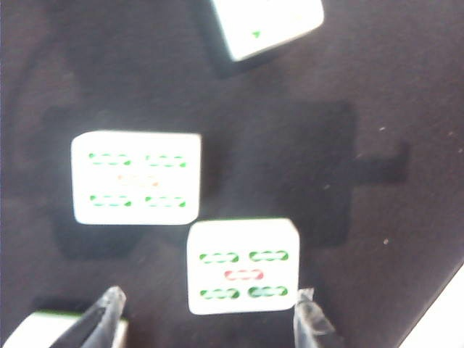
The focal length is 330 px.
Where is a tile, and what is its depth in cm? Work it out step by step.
Pixel: (243, 266)
Edges: (186, 268), (298, 264)
Apparent span = sqrt((298 - 186)^2 + (268 - 264)^2) = 112 px
Actual span: about 4.6 cm
Distance = focal length * actual span / apparent span = 330 * 4.6 / 112 = 13.6 cm
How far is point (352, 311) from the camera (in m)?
0.166
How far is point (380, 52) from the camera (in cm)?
14.1
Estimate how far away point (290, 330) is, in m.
0.166
